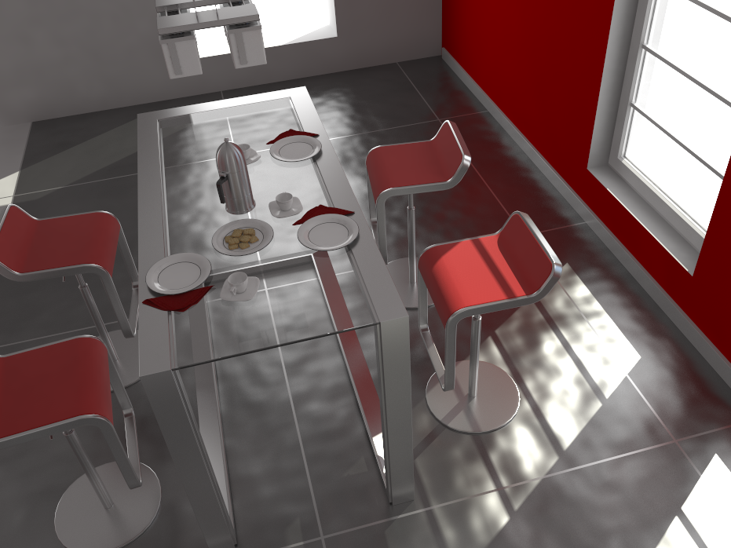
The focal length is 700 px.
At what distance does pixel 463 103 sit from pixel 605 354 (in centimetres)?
267

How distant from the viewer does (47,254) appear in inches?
114

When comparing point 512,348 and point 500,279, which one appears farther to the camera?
point 512,348

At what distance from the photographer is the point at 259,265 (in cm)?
233

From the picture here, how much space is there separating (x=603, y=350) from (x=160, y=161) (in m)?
2.18

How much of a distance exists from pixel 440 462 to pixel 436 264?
0.83 meters

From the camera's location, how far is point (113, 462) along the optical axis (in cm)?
296

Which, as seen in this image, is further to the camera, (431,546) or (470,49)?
(470,49)

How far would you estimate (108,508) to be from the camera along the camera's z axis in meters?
2.79

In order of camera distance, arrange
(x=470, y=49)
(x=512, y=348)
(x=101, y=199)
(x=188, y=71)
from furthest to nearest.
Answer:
(x=470, y=49) → (x=101, y=199) → (x=512, y=348) → (x=188, y=71)

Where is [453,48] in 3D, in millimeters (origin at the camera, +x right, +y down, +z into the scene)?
(720, -1847, 5696)

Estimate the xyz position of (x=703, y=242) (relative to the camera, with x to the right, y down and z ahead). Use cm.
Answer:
(150, -14, 307)

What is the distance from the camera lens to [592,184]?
392cm

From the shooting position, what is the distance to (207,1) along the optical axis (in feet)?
7.27

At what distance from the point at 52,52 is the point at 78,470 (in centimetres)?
355

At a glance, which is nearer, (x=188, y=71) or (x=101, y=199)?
(x=188, y=71)

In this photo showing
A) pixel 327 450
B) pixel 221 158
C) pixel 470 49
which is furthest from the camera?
pixel 470 49

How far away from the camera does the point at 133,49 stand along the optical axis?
17.6 feet

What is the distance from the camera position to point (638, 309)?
137 inches

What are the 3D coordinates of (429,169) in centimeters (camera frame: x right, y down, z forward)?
(30, -48, 322)

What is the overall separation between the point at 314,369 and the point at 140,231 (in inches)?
45.0

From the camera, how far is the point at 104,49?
209 inches

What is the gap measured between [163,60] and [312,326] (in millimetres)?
4091
